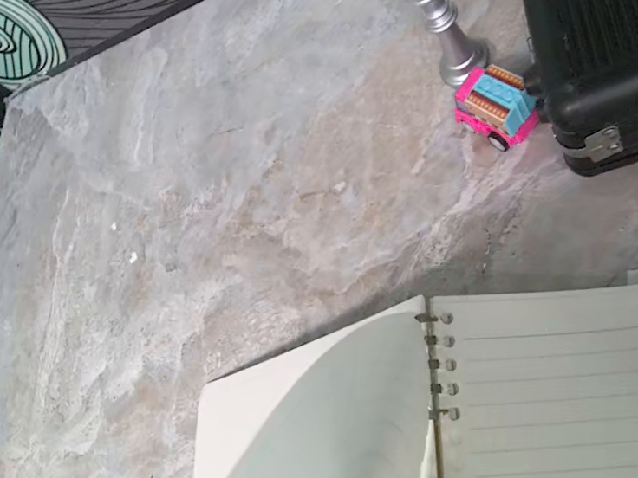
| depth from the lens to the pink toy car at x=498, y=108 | 29.9 cm |
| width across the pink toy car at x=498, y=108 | 4.2 cm |
